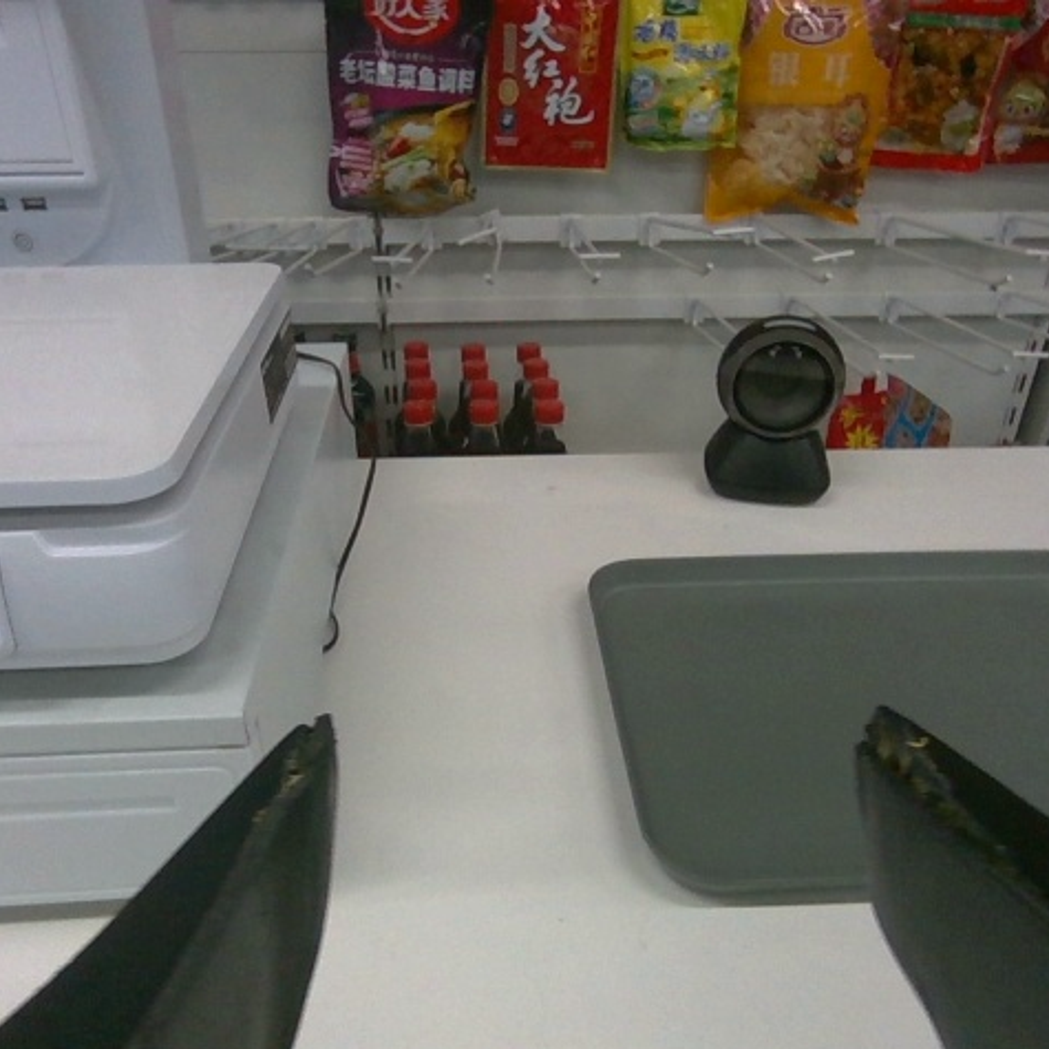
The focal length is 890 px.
* **the scanner grip opening:** 80 mm.
* **the scanner length:** 137 mm.
